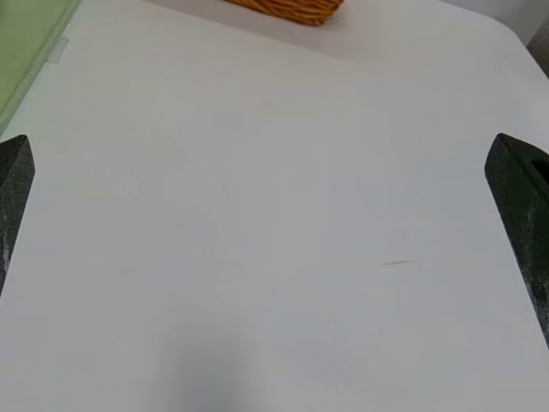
[request] Which is the closer of the two, the surface at 459,149 or the surface at 360,385?
[reply] the surface at 360,385
